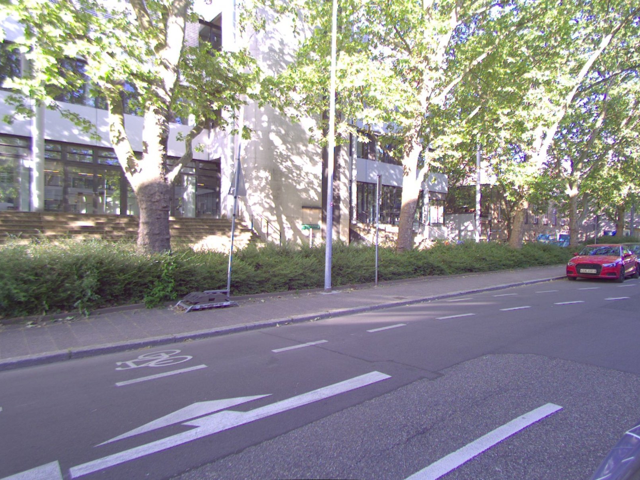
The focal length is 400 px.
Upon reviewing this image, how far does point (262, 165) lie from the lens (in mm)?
19037

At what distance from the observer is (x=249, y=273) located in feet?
30.8

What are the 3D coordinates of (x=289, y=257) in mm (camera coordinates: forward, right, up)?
(11349, -857, -490)

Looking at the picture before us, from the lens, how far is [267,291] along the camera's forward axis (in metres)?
9.71

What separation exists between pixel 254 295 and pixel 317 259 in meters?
2.90

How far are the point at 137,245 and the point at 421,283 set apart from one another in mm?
8200

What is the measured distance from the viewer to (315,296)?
9782 mm

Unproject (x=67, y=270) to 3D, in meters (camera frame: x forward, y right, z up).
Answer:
(6.99, -4.44, -0.51)

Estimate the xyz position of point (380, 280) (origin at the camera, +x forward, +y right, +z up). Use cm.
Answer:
(1216, 185, -119)

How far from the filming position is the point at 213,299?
26.6ft

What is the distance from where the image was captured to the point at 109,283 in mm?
7511

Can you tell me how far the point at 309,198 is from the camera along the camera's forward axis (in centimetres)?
2051

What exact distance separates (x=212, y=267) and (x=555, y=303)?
8061mm

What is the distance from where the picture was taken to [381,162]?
31.3 metres

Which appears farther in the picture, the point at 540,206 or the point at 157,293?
the point at 540,206

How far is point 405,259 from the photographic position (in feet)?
43.9

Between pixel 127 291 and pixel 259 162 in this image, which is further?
pixel 259 162

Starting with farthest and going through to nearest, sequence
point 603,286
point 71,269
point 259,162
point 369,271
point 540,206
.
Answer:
1. point 540,206
2. point 259,162
3. point 603,286
4. point 369,271
5. point 71,269

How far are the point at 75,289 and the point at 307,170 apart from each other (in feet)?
47.8

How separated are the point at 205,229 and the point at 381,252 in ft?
25.4

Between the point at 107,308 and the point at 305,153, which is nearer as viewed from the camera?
the point at 107,308

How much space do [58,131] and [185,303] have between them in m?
14.4

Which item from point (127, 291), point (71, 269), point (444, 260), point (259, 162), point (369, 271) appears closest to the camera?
point (71, 269)
